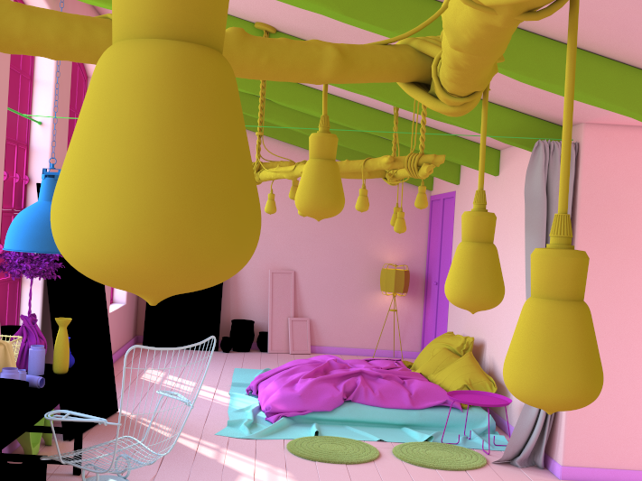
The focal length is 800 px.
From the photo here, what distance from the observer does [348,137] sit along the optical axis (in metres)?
10.7

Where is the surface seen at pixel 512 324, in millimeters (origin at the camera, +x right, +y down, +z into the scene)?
(1927, 847, 8219)

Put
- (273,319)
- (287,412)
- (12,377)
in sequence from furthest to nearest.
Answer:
(273,319) → (287,412) → (12,377)

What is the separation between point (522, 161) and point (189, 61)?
8154mm

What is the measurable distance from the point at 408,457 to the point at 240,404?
2.33 metres

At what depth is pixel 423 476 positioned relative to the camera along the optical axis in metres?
6.51

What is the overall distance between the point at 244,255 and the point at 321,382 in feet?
26.0

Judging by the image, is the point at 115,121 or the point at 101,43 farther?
the point at 101,43

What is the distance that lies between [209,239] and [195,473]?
20.1 ft

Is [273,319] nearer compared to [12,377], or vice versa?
[12,377]

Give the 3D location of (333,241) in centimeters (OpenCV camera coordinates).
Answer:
(19, 1, 1261)

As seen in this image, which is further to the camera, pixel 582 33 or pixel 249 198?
pixel 582 33

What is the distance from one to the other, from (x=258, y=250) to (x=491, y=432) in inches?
215

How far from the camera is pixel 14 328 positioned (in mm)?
6578

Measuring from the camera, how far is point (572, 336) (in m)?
0.83

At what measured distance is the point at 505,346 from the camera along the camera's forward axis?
842 cm

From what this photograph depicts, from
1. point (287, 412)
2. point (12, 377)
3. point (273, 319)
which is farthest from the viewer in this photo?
point (273, 319)

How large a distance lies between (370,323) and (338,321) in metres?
0.51

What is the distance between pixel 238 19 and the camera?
6.81 m

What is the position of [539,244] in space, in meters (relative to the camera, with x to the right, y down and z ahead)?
(1.81, 0.03, 6.76)

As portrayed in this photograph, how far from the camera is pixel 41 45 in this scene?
1.32 metres

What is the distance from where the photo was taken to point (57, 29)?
4.32ft

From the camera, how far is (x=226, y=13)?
15.2 inches
